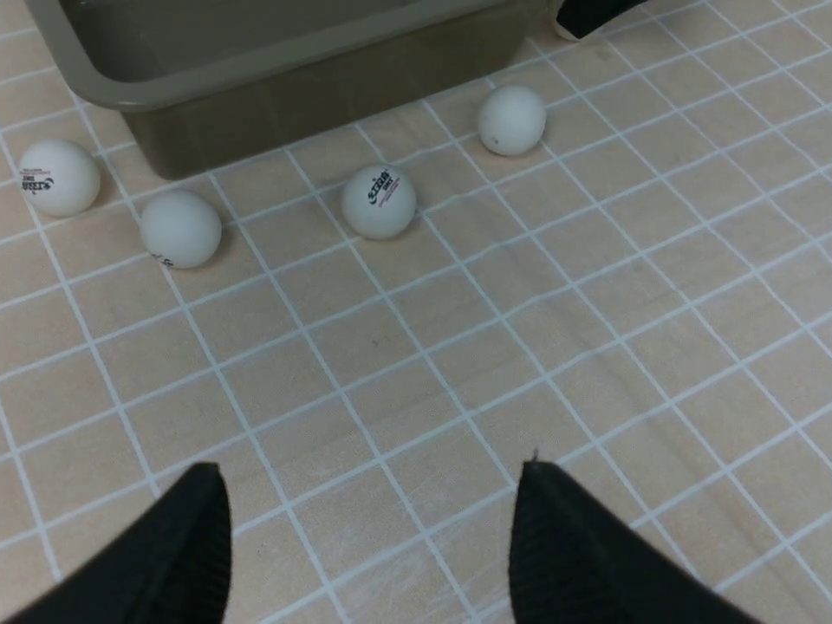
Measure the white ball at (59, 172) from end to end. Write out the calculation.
Actual span: about 3.9 cm
Opposite edges: (59, 140), (59, 217)
Apparent span = 217 - 140 = 77 px
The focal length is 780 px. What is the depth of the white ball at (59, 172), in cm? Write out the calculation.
Depth = focal length * actual span / apparent span = 780 * 3.9 / 77 = 39.5 cm
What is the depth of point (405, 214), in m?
0.41
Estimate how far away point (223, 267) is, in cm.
41.3
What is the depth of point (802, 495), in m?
0.37
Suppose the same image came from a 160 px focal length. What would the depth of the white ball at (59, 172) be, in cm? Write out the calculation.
Depth = focal length * actual span / apparent span = 160 * 3.9 / 77 = 8.1 cm
